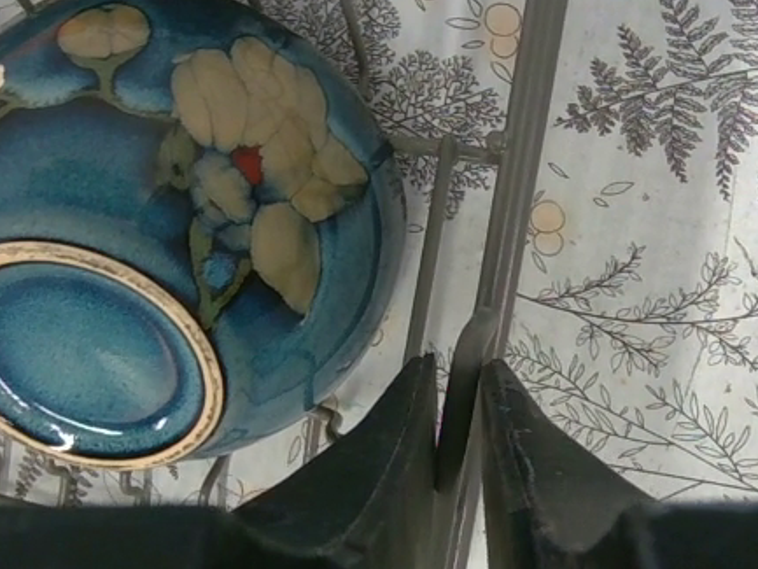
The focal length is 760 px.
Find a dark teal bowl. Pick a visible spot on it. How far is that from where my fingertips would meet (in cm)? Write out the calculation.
Where the fingertips would meet: pixel (459, 376), depth ≈ 14.9 cm
Dark teal bowl: pixel (154, 203), depth ≈ 14.4 cm
Forward = object depth − fingertip depth = 14.4 − 14.9 = -0.5 cm
Right of the fingertips ≈ -5.8 cm
Down from the fingertips ≈ -3.4 cm
Straight-line distance = √(forward² + right² + down²) = √((-0.5)² + (-5.8)² + (-3.4)²) = 6.7 cm
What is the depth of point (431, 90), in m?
0.231
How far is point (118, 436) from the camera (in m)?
0.162
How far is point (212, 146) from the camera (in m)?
0.151
